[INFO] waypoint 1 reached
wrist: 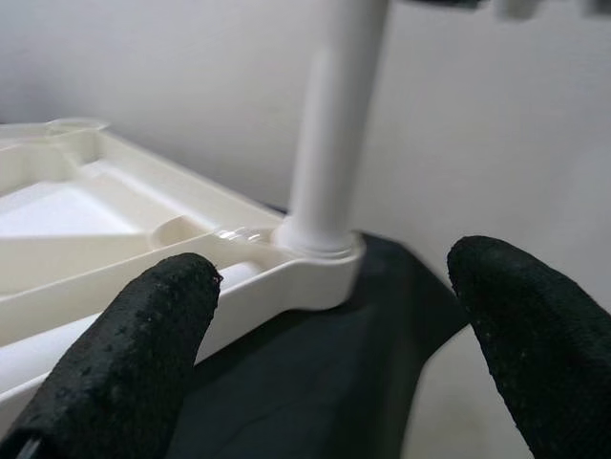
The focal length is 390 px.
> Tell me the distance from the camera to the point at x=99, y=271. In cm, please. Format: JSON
{"result_cm": 18.2}
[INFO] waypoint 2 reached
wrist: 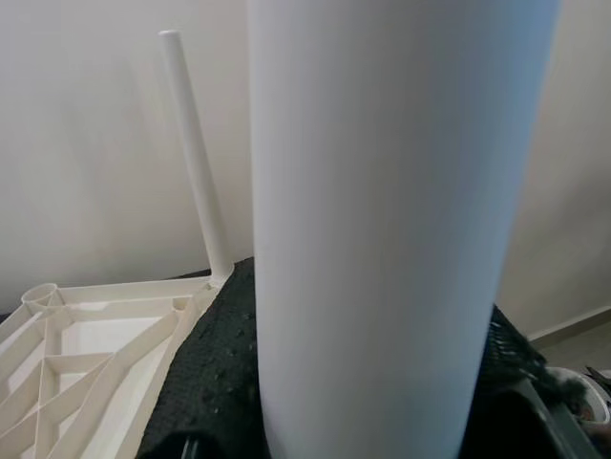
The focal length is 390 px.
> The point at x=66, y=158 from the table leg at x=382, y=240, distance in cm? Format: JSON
{"result_cm": 70.5}
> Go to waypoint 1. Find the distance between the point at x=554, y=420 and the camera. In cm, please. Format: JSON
{"result_cm": 6.4}
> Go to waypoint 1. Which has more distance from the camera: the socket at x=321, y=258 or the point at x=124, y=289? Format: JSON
{"result": "socket at x=321, y=258"}
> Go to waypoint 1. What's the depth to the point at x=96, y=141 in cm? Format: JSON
{"result_cm": 38.0}
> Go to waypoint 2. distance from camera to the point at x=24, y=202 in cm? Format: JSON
{"result_cm": 62.7}
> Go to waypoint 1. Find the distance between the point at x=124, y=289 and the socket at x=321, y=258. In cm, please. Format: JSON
{"result_cm": 15.2}
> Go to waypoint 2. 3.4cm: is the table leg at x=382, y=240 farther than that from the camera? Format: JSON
{"result": true}
